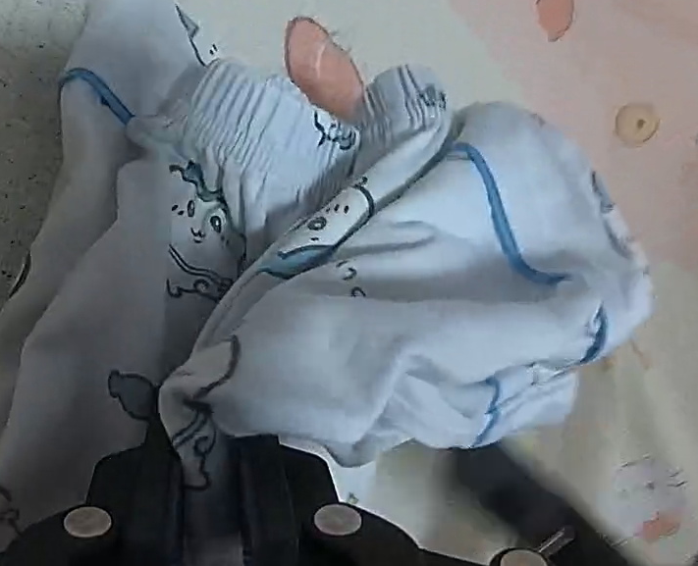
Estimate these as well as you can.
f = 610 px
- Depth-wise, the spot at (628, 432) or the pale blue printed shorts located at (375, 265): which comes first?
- the pale blue printed shorts located at (375, 265)
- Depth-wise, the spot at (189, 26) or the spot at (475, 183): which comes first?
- the spot at (475, 183)
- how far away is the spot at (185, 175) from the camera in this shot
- 0.119 m
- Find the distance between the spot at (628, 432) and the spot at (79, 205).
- 0.713 m
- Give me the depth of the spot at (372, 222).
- 0.114 m
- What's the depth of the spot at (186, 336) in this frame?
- 0.112 m
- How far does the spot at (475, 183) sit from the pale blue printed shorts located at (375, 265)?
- 0.028 m
